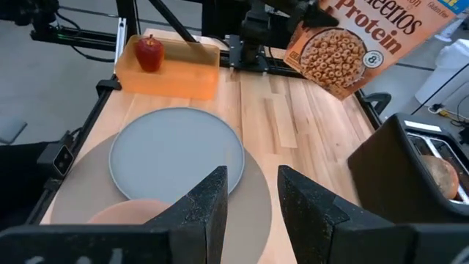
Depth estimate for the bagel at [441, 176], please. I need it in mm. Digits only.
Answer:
369
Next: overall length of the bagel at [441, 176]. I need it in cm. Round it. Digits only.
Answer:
7
